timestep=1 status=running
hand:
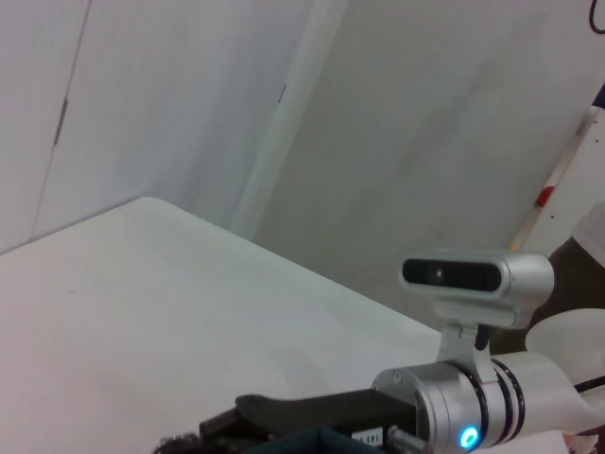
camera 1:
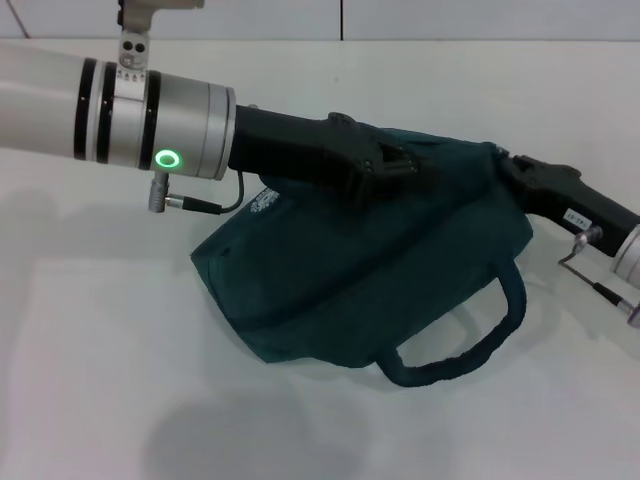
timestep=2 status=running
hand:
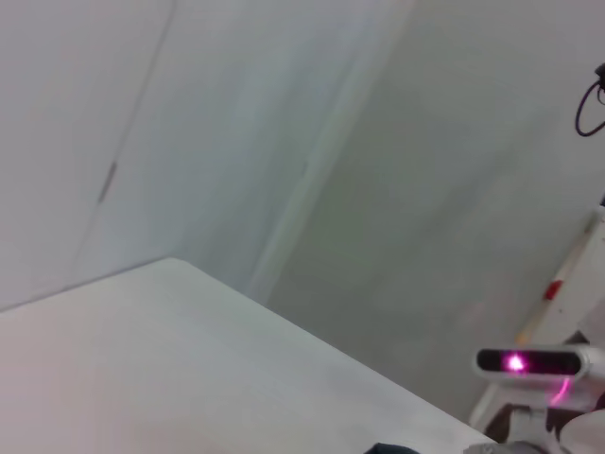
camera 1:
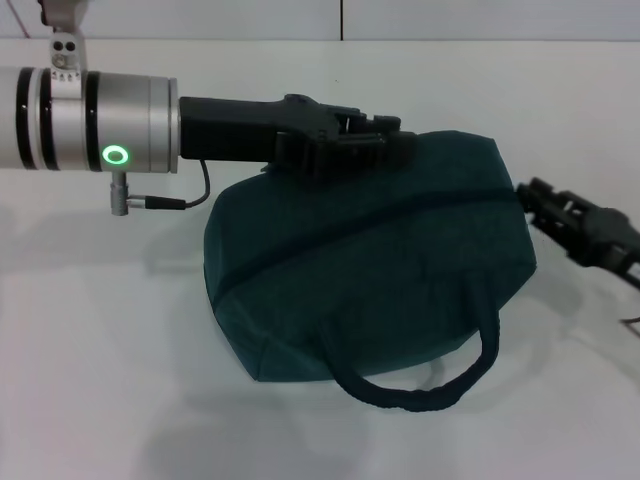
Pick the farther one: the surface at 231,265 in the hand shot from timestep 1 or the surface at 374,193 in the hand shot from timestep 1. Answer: Of the surface at 231,265 in the hand shot from timestep 1 and the surface at 374,193 in the hand shot from timestep 1, the one with the larger depth is the surface at 374,193 in the hand shot from timestep 1.
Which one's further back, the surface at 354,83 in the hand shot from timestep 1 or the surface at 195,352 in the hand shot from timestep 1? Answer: For the surface at 354,83 in the hand shot from timestep 1 versus the surface at 195,352 in the hand shot from timestep 1, the deeper object is the surface at 354,83 in the hand shot from timestep 1.
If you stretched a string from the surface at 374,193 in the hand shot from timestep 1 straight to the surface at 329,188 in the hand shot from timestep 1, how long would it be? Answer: The surface at 374,193 in the hand shot from timestep 1 and the surface at 329,188 in the hand shot from timestep 1 sit about 0.12 m from each other.
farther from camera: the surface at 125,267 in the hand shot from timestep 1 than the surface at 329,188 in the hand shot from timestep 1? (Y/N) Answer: N
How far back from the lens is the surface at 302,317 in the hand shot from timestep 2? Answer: In camera coordinates, the surface at 302,317 in the hand shot from timestep 2 has a depth of 1.60 m.
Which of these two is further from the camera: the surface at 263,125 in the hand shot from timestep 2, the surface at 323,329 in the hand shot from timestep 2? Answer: Comparing the surface at 263,125 in the hand shot from timestep 2 with the surface at 323,329 in the hand shot from timestep 2, the object at greater depth is the surface at 323,329 in the hand shot from timestep 2.
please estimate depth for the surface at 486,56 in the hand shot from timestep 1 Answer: The distance from the camera to the surface at 486,56 in the hand shot from timestep 1 is 1.37 m.
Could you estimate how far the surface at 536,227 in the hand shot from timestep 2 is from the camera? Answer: The surface at 536,227 in the hand shot from timestep 2 sits 1.48 m from the camera.
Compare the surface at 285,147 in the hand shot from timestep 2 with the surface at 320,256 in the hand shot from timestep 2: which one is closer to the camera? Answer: Between the surface at 285,147 in the hand shot from timestep 2 and the surface at 320,256 in the hand shot from timestep 2, the one closer to the camera is the surface at 285,147 in the hand shot from timestep 2.
